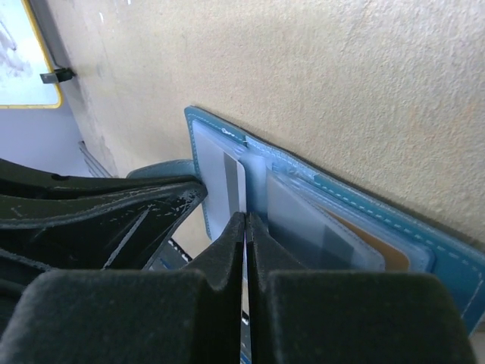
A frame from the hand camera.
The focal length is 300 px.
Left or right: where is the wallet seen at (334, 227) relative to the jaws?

right

